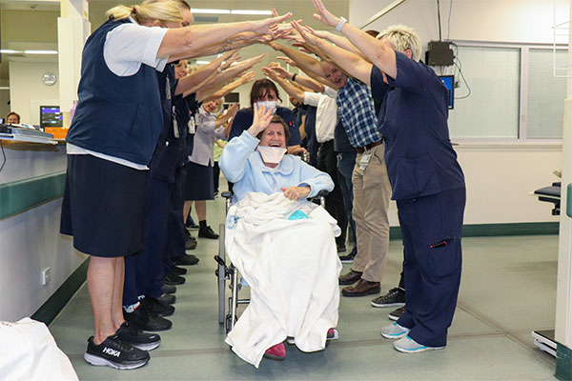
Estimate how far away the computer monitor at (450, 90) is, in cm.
555.5
